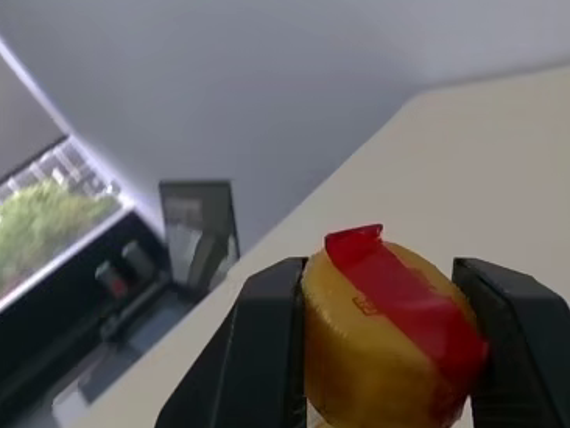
I'm curious how wide the yellow cap at [383, 341] is.
(1) 5.8 cm
(2) 12.5 cm
(3) 2.7 cm
(3) 2.7 cm
How much distance separates the camera from the yellow cap at [383, 341]?
(1) 7.7 cm
(2) 29.8 cm
(3) 15.1 cm
(1) 7.7 cm
